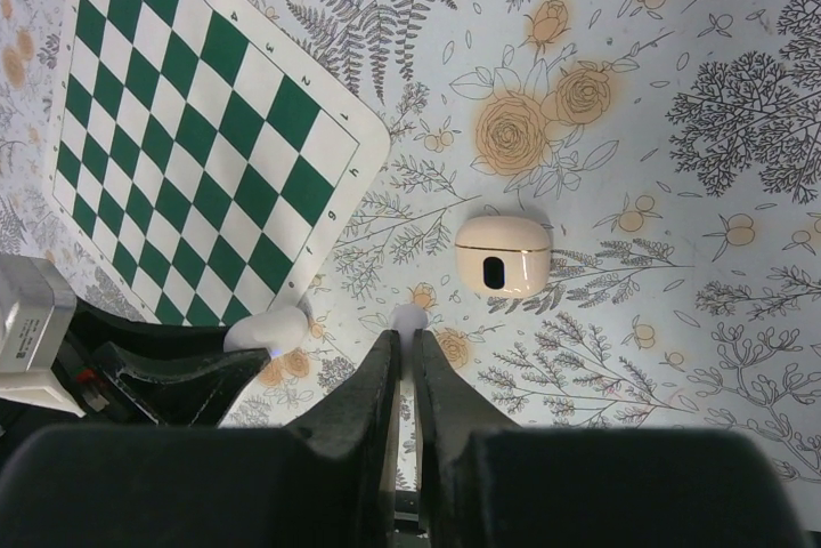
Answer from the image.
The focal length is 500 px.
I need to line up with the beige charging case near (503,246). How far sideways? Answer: Right: 0.051 m.
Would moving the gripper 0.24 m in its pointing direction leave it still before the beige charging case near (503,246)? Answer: No.
